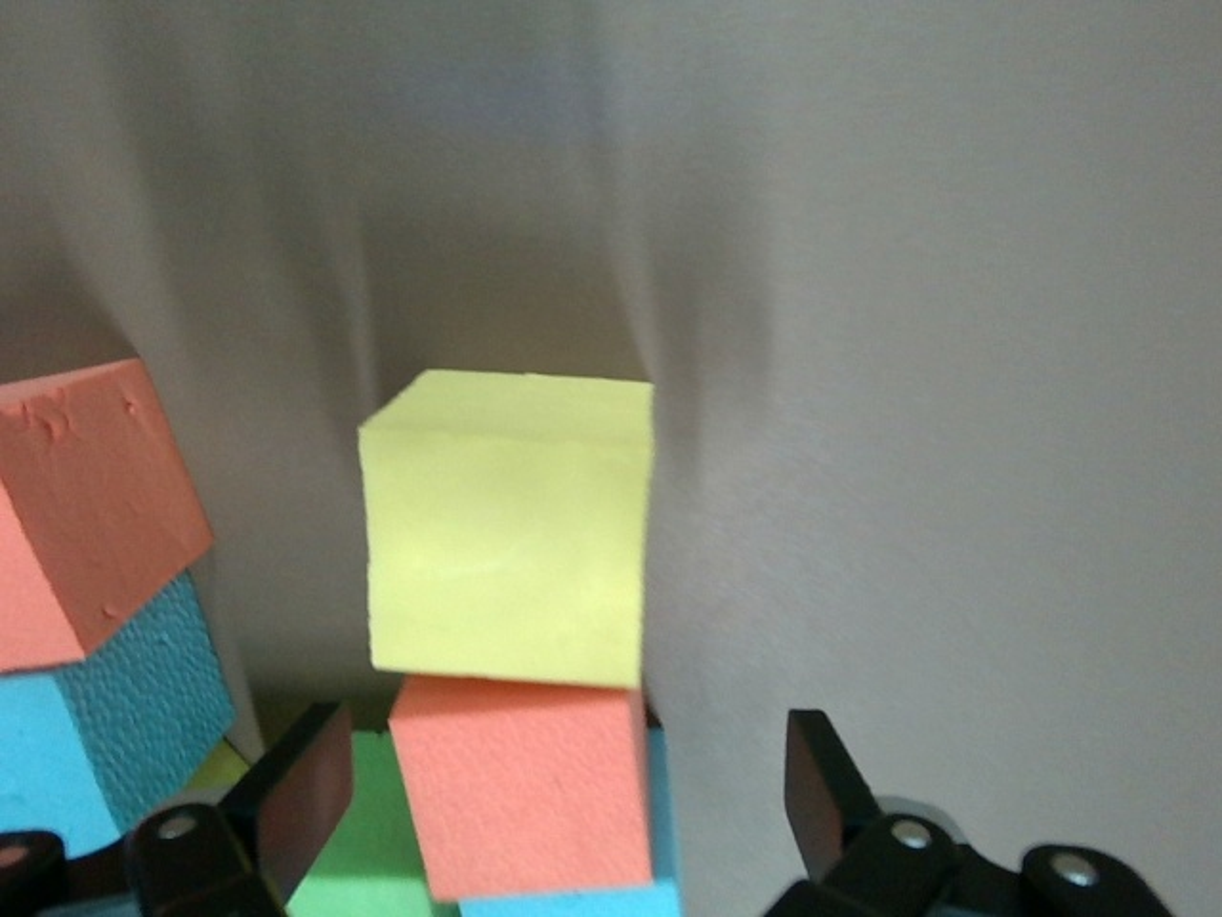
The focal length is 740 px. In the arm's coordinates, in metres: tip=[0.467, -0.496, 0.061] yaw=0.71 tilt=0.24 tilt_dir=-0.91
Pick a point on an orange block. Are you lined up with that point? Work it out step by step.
Orange block: at (104, 520)
Spot straight below the gripper: (573, 720)
Error right in the picture ≈ -0.118 m
Error up in the picture ≈ 0.041 m
Picture right, in the arm's axes = (cos(yaw), sin(yaw)) = (cos(0.71), sin(0.71)) = (0.758, 0.652)
Picture up, in the arm's axes = (-sin(yaw), cos(yaw)) = (-0.652, 0.758)
Move = error right × picture right + error up × picture up = -0.118 × (0.758, 0.652) + 0.041 × (-0.652, 0.758) = (-0.116, -0.046) m
Goal = tip + move = (0.467, -0.496) + (-0.116, -0.046) = (0.351, -0.542) m
Length of the move = √((-0.116)² + (-0.046)²) = 0.125 m
Lined up (within 0.02 m)? 0.125 ≥ 0.02, so no
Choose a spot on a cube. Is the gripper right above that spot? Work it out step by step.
Cube: at (506, 482)
Spot straight below the gripper: (573, 720)
Error right in the picture ≈ -0.012 m
Error up in the picture ≈ 0.059 m
Picture right, in the arm's axes = (cos(yaw), sin(yaw)) = (cos(0.71), sin(0.71)) = (0.758, 0.652)
Picture up, in the arm's axes = (-sin(yaw), cos(yaw)) = (-0.652, 0.758)
Move = error right × picture right + error up × picture up = -0.012 × (0.758, 0.652) + 0.059 × (-0.652, 0.758) = (-0.048, 0.037) m
Goal = tip + move = (0.467, -0.496) + (-0.048, 0.037) = (0.419, -0.459) m
Length of the move = √((-0.048)² + 0.037²) = 0.061 m
Lined up (within 0.02 m)? 0.061 ≥ 0.02, so no
